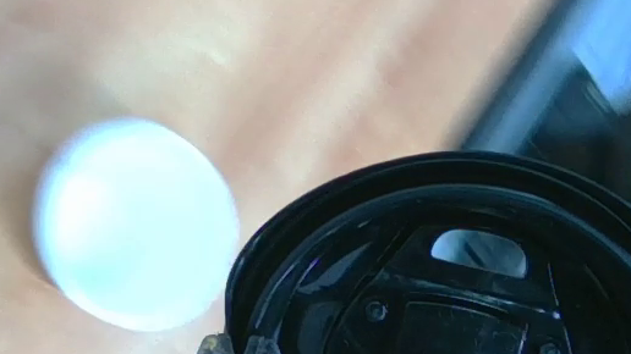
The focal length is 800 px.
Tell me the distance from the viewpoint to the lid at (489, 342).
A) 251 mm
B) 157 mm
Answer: B)
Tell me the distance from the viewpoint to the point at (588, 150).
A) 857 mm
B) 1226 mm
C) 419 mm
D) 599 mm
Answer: D)
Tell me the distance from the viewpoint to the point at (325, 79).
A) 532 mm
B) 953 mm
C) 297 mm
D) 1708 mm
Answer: A)
